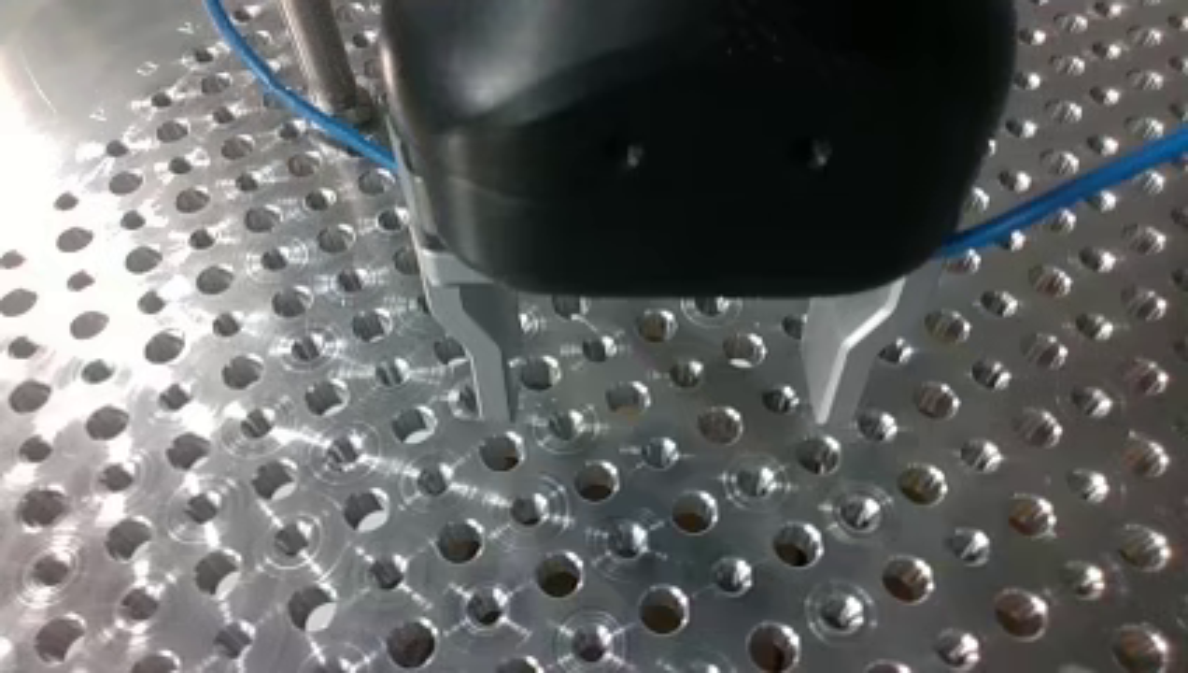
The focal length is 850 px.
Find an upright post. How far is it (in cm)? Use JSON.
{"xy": [320, 65], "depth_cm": 20.9}
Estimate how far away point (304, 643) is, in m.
0.152
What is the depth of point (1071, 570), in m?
0.157
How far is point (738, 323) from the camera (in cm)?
18.9
